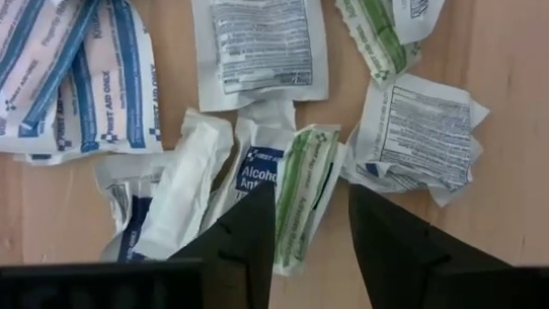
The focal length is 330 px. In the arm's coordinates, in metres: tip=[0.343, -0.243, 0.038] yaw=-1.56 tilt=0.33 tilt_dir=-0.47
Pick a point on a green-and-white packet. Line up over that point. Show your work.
Green-and-white packet: pixel (304, 192)
Spot straight below the gripper: (309, 190)
Gap right in the image ~ -0.002 m
Gap up in the image ~ -0.001 m
Image right, in the arm's axes = (cos(yaw), sin(yaw)) = (cos(-1.56), sin(-1.56)) = (0.011, -1.000)
Image up, in the arm's axes = (-sin(yaw), cos(yaw)) = (1.000, 0.011)
Move = gap right * image right + gap up * image up = -0.002 * (0.011, -1.000) + (-0.001) * (1.000, 0.011) = (-0.001, 0.002) m
New position = tip + move = (0.343, -0.243) + (-0.001, 0.002) = (0.342, -0.241) m
Length of the move = sqrt((-0.001)**2 + 0.002**2) = 0.002 m
Lined up before moving (within 0.02 m)? 0.002 < 0.02, so yes
